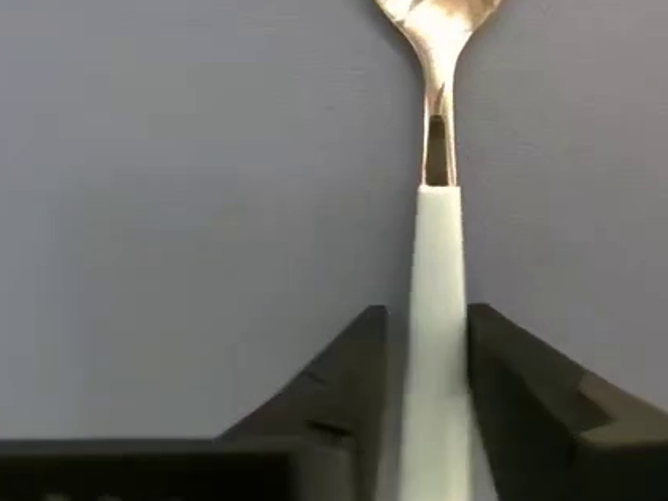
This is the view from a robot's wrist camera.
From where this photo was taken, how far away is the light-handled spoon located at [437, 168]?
about 10.2 centimetres

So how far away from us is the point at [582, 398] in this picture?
about 6.5 centimetres

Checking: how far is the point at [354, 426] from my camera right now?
about 6.3 centimetres

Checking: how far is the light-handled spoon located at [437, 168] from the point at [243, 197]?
about 4.0 centimetres

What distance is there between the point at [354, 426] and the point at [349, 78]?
about 6.6 centimetres

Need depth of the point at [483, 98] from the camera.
about 9.9 centimetres

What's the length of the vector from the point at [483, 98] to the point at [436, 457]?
about 7.2 centimetres

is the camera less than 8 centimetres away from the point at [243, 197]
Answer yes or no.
no

